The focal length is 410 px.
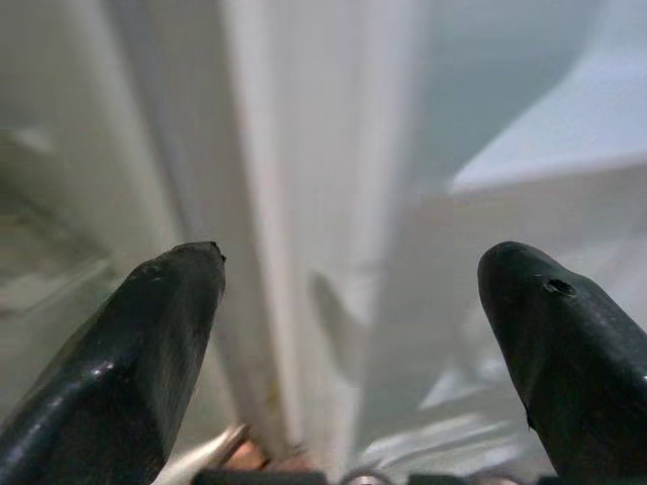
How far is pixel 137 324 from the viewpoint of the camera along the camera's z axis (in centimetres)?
6.4

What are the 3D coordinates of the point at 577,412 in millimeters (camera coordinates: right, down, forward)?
(40, 27, 66)

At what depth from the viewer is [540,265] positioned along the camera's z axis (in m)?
0.083

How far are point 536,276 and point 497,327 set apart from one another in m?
0.020

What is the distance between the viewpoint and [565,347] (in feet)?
0.221

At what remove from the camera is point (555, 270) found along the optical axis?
0.079 meters

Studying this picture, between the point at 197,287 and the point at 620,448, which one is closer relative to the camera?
the point at 620,448

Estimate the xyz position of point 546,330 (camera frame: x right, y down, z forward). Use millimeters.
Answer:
(39, 16, 72)

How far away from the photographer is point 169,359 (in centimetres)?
6.9

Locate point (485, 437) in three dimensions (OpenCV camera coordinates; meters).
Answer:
(0.159, 0.196, 0.411)

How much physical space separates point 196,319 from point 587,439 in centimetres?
7.1

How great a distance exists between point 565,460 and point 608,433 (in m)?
0.014

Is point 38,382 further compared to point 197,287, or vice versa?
point 197,287

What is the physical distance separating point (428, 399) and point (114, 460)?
0.387 m

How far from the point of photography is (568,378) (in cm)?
6.7

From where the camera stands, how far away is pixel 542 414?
2.99 inches

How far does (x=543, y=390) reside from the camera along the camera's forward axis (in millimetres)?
75

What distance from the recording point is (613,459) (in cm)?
6.1
